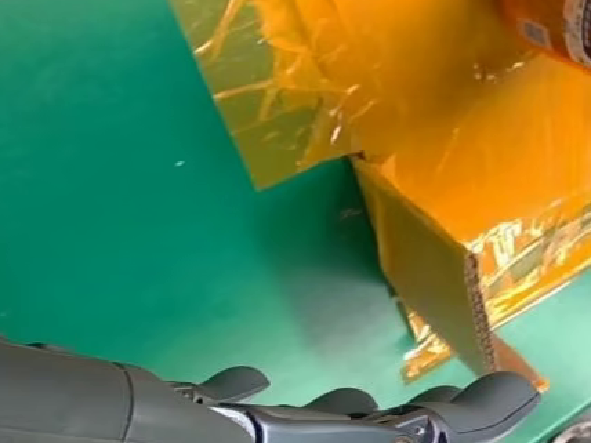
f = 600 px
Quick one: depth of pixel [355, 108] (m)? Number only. 0.280
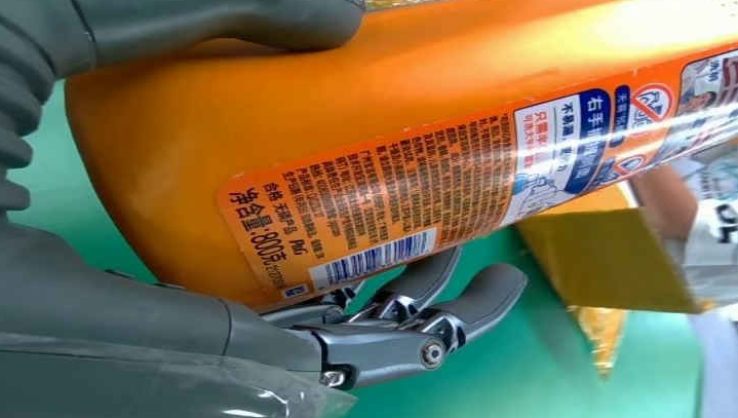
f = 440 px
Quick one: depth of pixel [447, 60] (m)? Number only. 0.093
